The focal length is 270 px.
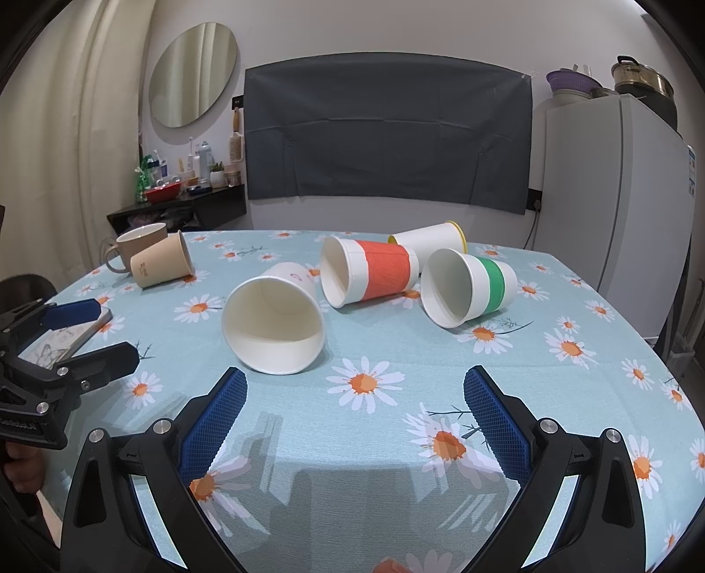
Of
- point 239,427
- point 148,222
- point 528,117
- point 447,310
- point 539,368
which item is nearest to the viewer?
point 239,427

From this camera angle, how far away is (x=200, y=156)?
3.155ft

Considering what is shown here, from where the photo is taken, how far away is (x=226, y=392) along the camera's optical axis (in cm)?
9.1

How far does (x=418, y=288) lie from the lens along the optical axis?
12.43 inches

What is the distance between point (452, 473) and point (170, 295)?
356 mm

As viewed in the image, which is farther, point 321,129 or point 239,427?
point 321,129

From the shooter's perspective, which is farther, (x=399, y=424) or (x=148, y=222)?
(x=148, y=222)

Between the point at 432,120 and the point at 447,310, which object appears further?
the point at 432,120

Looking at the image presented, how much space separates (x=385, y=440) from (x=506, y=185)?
3.462 ft

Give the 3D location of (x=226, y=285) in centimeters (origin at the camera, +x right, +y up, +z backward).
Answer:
(-16.1, 1.0, -32.2)

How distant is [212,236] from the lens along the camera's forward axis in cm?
53.5

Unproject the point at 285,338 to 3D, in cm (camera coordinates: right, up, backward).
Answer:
(-5.1, -3.4, -20.2)

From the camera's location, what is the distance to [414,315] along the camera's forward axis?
0.27m

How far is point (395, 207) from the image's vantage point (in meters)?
0.99

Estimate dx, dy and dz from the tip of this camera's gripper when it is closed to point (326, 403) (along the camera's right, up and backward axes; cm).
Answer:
(-1.8, -3.7, -4.2)

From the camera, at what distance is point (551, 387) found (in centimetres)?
16.9

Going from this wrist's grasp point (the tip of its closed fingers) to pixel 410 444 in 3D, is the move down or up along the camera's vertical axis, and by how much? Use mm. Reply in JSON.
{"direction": "down", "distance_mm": 54}

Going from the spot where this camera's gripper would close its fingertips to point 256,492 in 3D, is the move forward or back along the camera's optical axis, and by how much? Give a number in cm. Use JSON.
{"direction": "back", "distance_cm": 2.0}

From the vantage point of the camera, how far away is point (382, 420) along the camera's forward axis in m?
0.16

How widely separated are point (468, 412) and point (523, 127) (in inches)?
43.17

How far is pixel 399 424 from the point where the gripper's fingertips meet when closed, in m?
0.06

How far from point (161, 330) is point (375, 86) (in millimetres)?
1013

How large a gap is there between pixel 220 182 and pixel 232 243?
2.338 feet

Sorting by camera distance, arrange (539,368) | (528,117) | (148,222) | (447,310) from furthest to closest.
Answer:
(148,222)
(528,117)
(447,310)
(539,368)

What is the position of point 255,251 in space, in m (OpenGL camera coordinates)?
(-0.163, 0.070, -0.436)

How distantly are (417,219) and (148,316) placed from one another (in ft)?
3.10

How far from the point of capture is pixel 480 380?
93 millimetres
